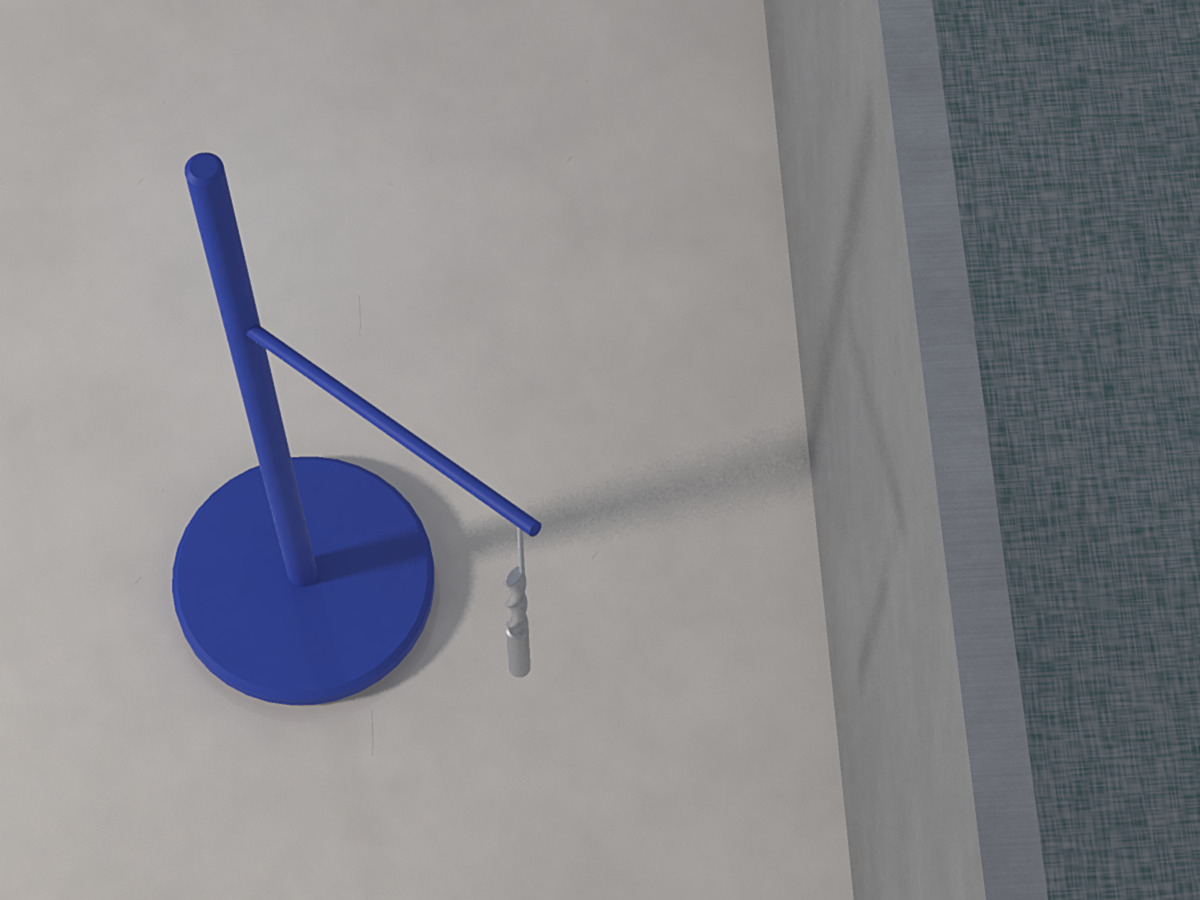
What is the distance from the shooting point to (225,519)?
1.352 meters

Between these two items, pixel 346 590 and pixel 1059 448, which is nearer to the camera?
pixel 346 590

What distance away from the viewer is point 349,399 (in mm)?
1059

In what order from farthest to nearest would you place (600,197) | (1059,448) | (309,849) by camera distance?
(1059,448), (600,197), (309,849)

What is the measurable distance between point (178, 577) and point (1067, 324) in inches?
39.49

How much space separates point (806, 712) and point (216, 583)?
286 mm

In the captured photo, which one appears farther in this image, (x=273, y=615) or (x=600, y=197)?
(x=600, y=197)

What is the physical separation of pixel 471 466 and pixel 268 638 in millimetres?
134

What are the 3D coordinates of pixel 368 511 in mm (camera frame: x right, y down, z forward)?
(-111, 30, 1354)

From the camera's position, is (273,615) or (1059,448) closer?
(273,615)

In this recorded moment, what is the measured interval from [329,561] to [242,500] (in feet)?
0.175

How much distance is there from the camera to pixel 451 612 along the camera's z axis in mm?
1348

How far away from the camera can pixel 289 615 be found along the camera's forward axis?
52.43 inches

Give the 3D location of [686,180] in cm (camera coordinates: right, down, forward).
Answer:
(4.4, -13.8, 144.5)

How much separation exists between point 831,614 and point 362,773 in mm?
231

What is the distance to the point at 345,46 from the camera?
1477 mm

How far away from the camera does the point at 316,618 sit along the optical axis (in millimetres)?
1331

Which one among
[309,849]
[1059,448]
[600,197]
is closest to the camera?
[309,849]

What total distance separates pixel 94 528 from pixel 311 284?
166 mm

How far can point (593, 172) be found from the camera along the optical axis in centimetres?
144.7

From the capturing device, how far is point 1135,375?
2.141m

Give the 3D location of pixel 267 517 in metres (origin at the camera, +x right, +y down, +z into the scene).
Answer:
(-0.159, 0.032, 1.352)

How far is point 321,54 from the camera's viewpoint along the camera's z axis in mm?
1475
